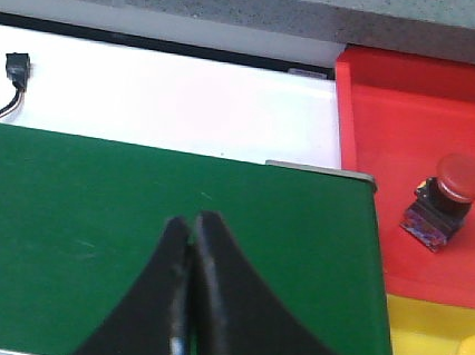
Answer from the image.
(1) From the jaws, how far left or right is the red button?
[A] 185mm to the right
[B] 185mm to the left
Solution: A
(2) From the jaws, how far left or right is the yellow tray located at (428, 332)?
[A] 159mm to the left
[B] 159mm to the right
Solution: B
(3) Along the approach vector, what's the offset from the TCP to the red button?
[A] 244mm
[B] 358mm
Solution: A
